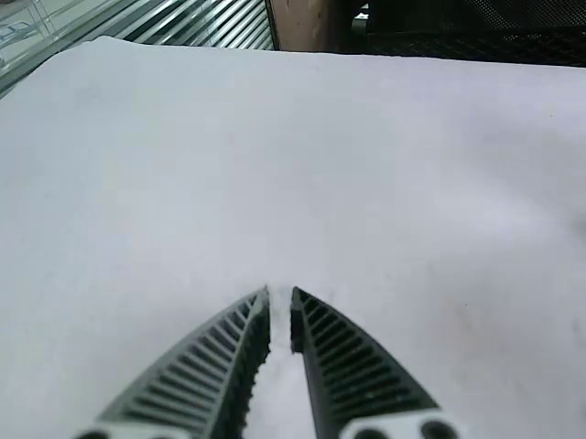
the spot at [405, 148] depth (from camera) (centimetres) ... 31.8
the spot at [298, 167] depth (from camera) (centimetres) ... 31.5
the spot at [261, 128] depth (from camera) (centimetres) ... 35.7
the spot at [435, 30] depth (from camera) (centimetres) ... 68.3
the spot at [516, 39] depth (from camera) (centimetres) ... 63.4
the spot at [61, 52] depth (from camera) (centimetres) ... 52.2
